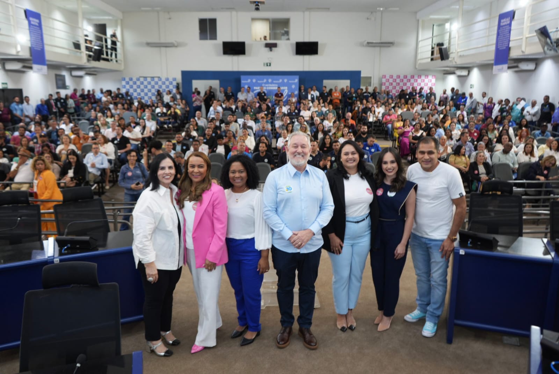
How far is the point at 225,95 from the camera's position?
16266 millimetres

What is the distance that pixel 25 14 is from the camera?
1113 centimetres

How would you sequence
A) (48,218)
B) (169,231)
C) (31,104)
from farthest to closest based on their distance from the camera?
(31,104), (48,218), (169,231)

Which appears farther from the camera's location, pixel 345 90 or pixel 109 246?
pixel 345 90

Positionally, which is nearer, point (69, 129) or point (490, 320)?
point (490, 320)

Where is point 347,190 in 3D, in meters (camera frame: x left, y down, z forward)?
(-0.53, 0.03, 3.04)

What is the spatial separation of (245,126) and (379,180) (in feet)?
24.9

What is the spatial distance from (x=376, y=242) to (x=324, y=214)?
0.55 m

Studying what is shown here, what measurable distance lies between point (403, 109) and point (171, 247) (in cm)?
1330

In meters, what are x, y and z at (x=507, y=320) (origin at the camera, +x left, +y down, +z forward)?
(-1.76, 1.04, 3.04)

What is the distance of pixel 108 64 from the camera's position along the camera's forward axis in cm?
1630

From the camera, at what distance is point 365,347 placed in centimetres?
310

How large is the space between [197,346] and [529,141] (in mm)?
7368

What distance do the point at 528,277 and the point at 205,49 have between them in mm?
17103

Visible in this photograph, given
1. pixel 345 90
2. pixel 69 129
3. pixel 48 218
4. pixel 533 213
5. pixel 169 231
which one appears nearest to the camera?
pixel 169 231

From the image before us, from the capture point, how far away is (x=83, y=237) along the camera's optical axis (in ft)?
10.3

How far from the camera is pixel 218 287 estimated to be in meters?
3.02

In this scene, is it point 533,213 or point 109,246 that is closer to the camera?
point 109,246

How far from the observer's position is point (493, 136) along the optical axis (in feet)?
32.9

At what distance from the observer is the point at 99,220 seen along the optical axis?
3898mm

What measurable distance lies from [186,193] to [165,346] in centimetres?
122

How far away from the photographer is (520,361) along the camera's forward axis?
2951mm

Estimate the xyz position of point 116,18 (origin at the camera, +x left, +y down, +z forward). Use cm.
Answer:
(712, -734, 1709)
